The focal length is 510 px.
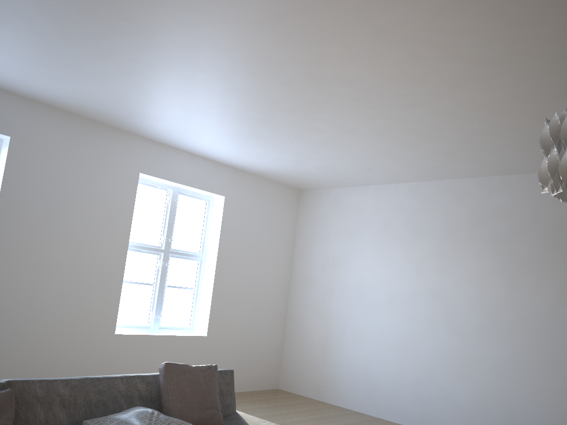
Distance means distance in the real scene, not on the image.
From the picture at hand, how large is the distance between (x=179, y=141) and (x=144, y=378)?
3122 millimetres

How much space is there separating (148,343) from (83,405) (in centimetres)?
296

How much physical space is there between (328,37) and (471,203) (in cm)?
331

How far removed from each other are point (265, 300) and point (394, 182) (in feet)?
7.52

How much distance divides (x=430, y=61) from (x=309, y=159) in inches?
104

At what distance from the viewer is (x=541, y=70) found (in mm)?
3092

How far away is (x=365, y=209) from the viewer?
658 cm

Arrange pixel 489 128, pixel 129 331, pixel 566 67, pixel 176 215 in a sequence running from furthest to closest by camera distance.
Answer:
pixel 176 215
pixel 129 331
pixel 489 128
pixel 566 67

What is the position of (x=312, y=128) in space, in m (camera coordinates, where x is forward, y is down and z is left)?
(4.64, -0.76, -0.26)

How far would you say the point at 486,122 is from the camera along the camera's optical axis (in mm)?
4024

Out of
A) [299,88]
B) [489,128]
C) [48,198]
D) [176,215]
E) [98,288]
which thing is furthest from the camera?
[176,215]

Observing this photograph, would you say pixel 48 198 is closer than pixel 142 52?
No

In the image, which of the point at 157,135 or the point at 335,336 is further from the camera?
the point at 335,336

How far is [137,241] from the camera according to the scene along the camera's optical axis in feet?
18.9

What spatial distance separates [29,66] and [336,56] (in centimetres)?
239

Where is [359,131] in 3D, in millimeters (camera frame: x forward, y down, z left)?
(4571, -719, -671)

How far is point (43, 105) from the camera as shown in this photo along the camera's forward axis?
4.82m

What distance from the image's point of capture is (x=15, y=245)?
4.60 m

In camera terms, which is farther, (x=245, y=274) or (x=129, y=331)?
(x=245, y=274)

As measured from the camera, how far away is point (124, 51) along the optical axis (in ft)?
11.5

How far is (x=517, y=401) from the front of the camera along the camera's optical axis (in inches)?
193

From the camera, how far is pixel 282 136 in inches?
196

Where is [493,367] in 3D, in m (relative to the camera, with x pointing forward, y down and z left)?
(5.13, 1.56, -2.11)
